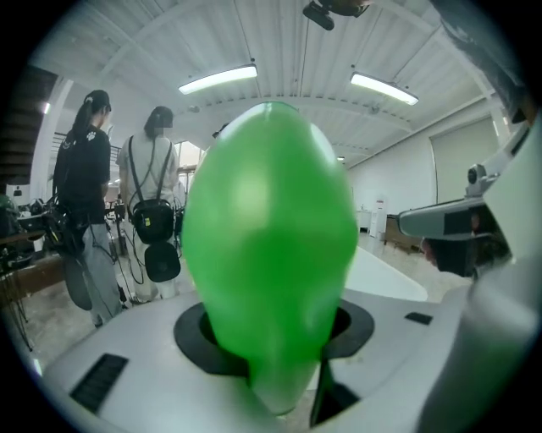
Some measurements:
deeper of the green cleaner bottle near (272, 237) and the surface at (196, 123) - the surface at (196, 123)
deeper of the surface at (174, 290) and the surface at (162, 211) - the surface at (174, 290)
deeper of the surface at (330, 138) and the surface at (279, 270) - the surface at (330, 138)
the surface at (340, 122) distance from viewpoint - 2.47m
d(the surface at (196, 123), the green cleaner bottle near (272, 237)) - 3.81m
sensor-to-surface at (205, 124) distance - 2.56m
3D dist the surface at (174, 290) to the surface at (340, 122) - 4.13m
